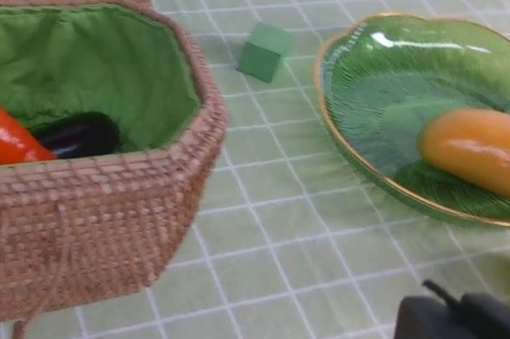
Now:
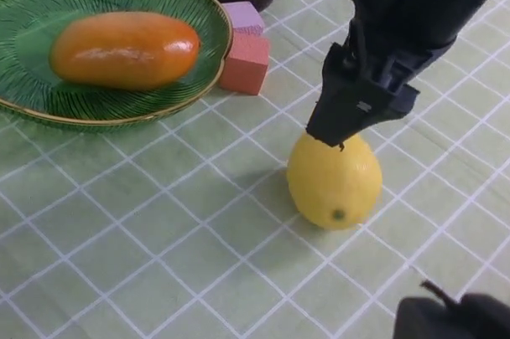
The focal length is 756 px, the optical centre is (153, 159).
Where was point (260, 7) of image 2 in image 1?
out of view
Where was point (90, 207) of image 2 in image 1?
[416, 291]
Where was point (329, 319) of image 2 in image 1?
out of view
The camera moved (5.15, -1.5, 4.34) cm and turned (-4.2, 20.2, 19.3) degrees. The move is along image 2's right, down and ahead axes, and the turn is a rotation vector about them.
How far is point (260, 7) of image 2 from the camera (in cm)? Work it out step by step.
In image 1: out of view, so can't triangulate
Depth by eye ≈ 71.3 cm
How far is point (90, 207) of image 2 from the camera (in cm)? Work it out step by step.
In image 1: (416, 291)
Lens distortion: small
Without the rotation = (416, 291) rotated by (4.2, -20.2, -19.3) degrees = (161, 184)
Disparity in x = 161 - 90 = 71 px
Pixels from centre = 161 - 153 = 8 px
Depth = (focal length · move right - pixels from centre · move ahead) / disparity = (756 · 5.15 - 8 · 4.34) / 71 = (3893.4 - 34.72) / 71 = 3858.68 / 71 = 54.3 cm
